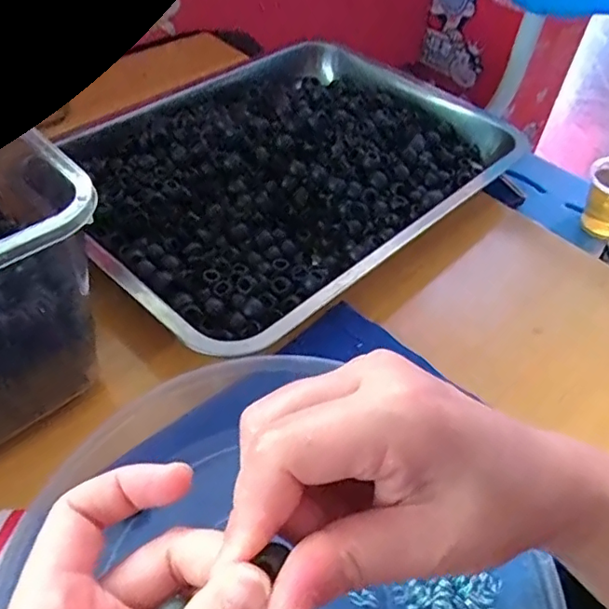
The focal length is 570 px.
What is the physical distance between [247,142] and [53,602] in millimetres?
365

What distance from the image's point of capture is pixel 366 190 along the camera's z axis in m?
0.437

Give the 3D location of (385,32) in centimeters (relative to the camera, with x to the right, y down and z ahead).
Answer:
(20.6, -69.7, 144.7)

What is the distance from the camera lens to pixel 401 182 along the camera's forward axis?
0.450 m

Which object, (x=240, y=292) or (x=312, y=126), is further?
(x=312, y=126)

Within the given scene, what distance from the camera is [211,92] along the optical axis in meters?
0.513

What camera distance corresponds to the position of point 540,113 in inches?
53.22

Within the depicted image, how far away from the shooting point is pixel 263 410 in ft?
0.564

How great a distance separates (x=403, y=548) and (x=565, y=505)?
6.1 centimetres

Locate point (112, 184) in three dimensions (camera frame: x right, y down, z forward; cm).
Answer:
(-14.8, -9.2, 43.5)

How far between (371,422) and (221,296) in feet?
0.733

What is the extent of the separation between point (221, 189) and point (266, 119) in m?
0.084

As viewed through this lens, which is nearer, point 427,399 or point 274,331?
point 427,399

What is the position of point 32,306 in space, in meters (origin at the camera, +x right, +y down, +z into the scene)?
(-0.136, 0.001, 0.283)

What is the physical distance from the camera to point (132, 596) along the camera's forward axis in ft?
0.572

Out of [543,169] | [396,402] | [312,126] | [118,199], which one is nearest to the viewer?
[396,402]

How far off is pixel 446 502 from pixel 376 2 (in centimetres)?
155.4

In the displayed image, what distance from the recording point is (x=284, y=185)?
443 mm

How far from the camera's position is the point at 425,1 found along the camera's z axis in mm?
1299

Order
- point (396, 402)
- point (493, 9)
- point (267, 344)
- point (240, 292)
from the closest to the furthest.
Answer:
point (396, 402) < point (267, 344) < point (240, 292) < point (493, 9)

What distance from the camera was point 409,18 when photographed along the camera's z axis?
4.450ft

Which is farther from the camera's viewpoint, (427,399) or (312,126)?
(312,126)

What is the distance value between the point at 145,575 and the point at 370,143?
374 mm
